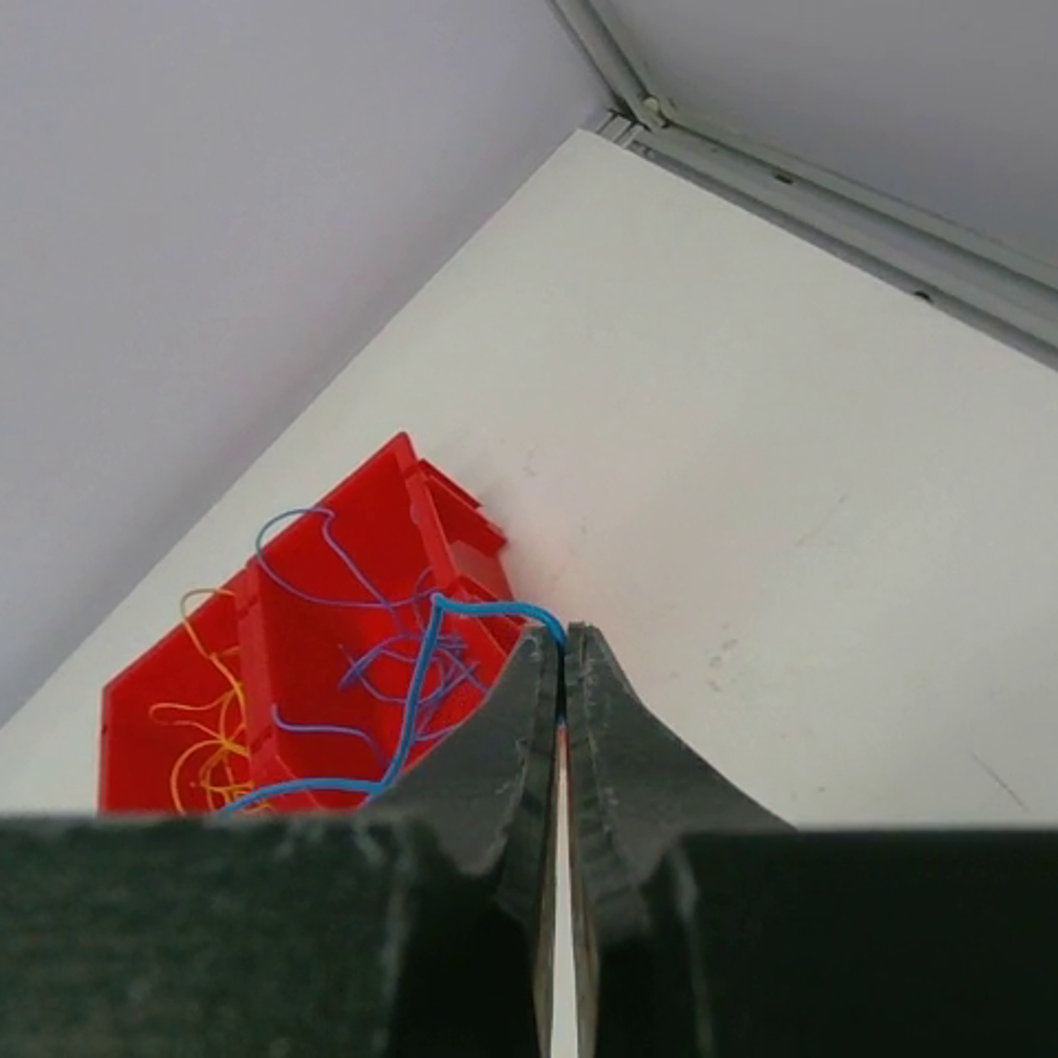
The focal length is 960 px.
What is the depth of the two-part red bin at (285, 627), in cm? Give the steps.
Real size ≈ 13.4 cm
Edge pixels: (225, 584), (385, 763)
Size in pixels = √((385 - 225)² + (763 - 584)²) = 240 px
Depth = focal length · real size / size in pixels = 960 · 13.4 / 240 = 53.6 cm
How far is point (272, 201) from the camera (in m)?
0.673
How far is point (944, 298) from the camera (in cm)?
46.3
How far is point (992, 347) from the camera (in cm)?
40.8
